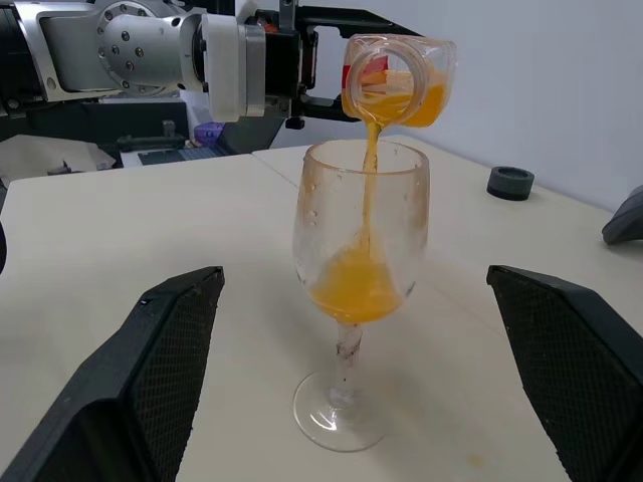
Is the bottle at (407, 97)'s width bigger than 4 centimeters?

yes

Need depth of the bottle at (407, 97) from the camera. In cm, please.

Measured from the camera, the bottle at (407, 97) is 18.1 centimeters away.

